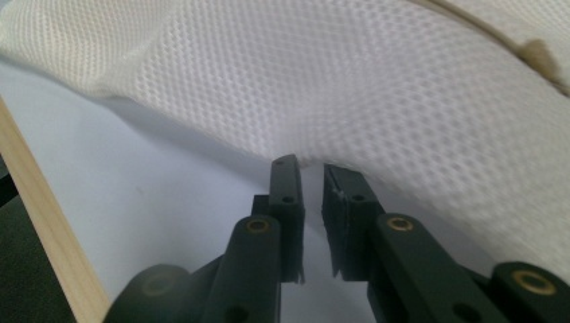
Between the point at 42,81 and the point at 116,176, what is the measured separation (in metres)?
0.107

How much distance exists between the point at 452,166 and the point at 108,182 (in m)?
0.171

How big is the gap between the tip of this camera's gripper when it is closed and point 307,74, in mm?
51

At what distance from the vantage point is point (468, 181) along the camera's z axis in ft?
0.293

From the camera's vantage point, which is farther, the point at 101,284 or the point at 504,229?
the point at 101,284

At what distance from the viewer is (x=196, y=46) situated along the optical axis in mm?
153

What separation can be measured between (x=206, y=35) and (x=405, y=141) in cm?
11.6

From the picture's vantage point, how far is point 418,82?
0.320 ft

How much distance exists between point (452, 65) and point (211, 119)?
104 mm

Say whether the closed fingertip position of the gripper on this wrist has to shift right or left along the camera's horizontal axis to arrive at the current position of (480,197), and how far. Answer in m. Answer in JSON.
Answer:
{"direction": "right", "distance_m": 0.051}

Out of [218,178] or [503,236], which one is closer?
[503,236]

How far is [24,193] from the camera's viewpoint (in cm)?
17.3

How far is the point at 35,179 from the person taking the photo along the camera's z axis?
175mm

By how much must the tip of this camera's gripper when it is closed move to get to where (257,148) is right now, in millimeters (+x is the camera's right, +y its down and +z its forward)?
(-21, -12, 20)

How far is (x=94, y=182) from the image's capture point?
168 mm

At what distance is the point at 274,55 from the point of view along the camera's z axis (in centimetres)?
14.0

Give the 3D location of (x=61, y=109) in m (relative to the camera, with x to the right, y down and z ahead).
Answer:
(-0.149, -0.034, 0.194)

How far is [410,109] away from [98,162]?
6.75 inches

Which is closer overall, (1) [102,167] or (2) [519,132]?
(2) [519,132]

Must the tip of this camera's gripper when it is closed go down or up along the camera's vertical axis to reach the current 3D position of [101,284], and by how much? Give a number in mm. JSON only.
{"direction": "down", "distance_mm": 55}

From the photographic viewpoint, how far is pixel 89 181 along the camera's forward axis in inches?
6.64

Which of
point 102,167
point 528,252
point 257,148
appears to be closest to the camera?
point 528,252

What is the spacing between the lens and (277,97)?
0.137 m

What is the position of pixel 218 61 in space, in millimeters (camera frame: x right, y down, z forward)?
(-34, -51, 148)

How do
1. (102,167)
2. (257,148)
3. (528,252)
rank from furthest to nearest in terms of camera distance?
1. (102,167)
2. (257,148)
3. (528,252)

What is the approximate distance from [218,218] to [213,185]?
2.0cm

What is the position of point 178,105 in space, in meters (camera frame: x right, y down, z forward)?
(-0.055, -0.029, 0.150)
